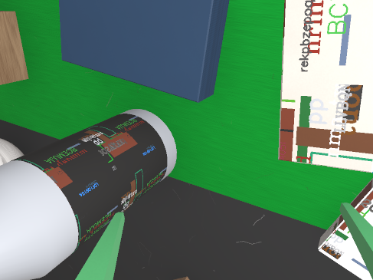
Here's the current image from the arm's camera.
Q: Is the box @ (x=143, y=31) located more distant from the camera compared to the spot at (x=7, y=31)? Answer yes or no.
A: No
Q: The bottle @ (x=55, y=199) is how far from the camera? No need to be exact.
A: 0.18 meters
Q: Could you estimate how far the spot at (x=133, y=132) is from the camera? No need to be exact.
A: 0.25 meters
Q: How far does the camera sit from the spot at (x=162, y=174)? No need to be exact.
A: 0.27 meters
